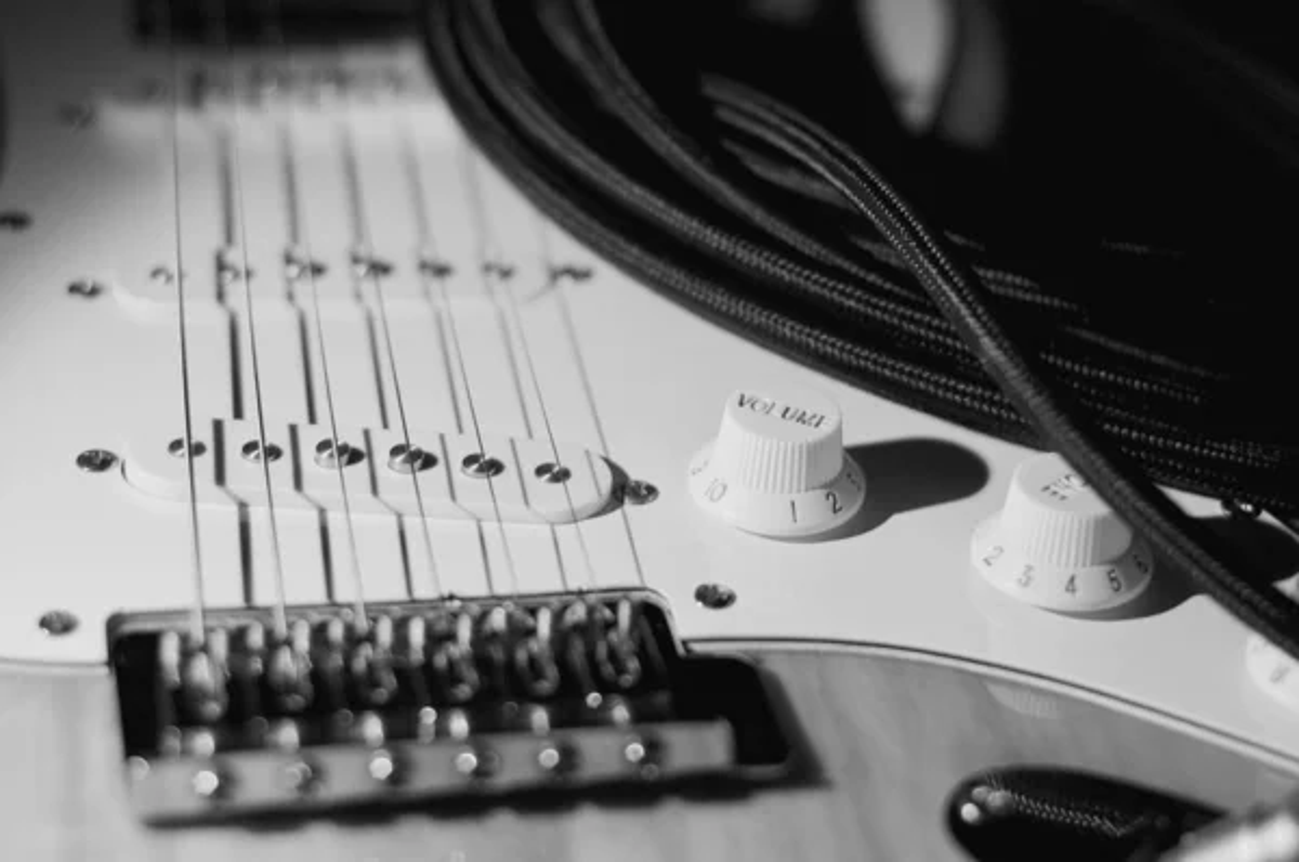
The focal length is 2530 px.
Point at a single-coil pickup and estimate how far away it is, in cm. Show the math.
Position in the image: (375, 473)
Opposite edges: (128, 460), (609, 486)
Apparent span = sqrt((609 - 128)**2 + (486 - 460)**2) = 482 px
Actual span ~ 6.9 cm
Distance = focal length * actual span / apparent span = 2530 * 6.9 / 482 = 36.2 cm
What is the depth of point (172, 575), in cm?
34.3
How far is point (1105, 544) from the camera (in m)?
0.351
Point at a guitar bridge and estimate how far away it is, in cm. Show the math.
Position in the image: (427, 702)
Opposite edges: (122, 709), (765, 696)
Apparent span = sqrt((765 - 122)**2 + (709 - 696)**2) = 643 px
Actual span ~ 8.1 cm
Distance = focal length * actual span / apparent span = 2530 * 8.1 / 643 = 31.9 cm
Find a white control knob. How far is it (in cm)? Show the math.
Position in the image: (778, 464)
Opposite edges: (700, 453), (864, 479)
Apparent span = sqrt((864 - 700)**2 + (479 - 453)**2) = 166 px
Actual span ~ 2.4 cm
Distance = focal length * actual span / apparent span = 2530 * 2.4 / 166 = 36.6 cm
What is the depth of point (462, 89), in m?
0.472
